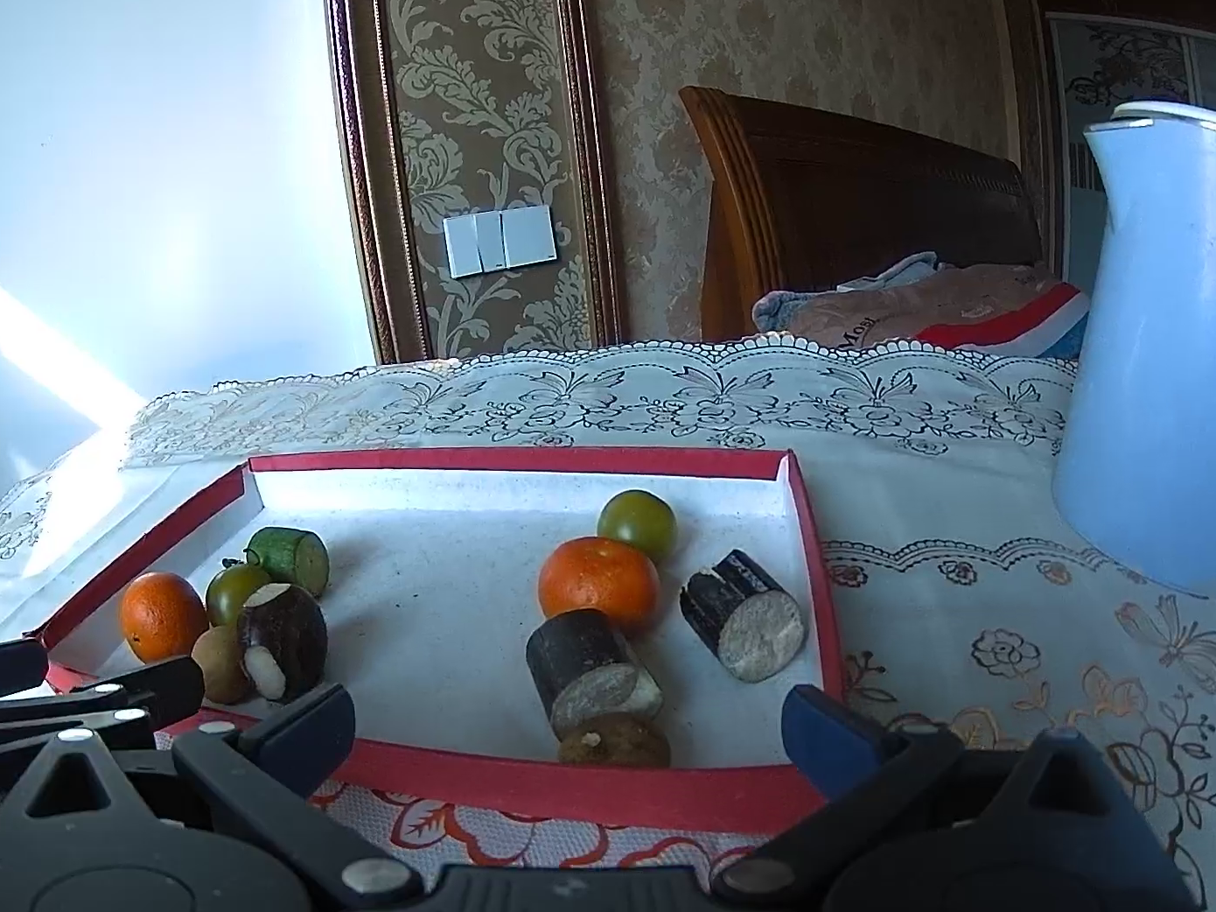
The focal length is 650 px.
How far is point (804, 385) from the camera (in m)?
0.469
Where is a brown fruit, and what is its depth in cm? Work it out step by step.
Location: (615, 744)
Endpoints: (563, 736), (667, 742)
Size in the image = √((667 − 563)² + (742 − 736)²) = 104 px
Real size ≈ 2.9 cm
Depth = focal length × real size / size in the image = 650 × 2.9 / 104 = 18.1 cm
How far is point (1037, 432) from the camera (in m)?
0.363
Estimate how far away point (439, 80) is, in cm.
73.6
